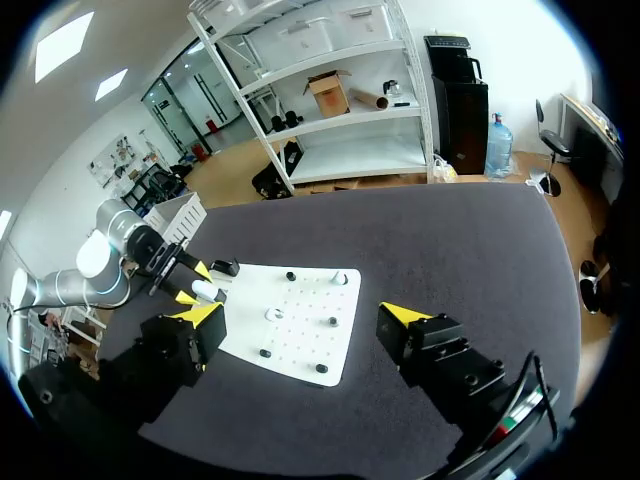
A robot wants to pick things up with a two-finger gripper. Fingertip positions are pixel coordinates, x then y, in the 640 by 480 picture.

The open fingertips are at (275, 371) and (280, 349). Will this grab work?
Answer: No

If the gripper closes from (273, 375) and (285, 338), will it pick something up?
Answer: No

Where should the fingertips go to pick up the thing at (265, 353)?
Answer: [[264, 365], [269, 343]]

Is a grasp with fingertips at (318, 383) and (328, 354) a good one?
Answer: Yes

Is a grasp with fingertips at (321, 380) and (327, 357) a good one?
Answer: Yes

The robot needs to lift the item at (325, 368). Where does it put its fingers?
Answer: [[319, 381], [326, 356]]

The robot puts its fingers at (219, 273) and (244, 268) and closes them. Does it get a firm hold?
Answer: No

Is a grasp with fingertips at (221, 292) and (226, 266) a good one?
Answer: No

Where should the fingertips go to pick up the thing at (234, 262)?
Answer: [[219, 283], [224, 259]]

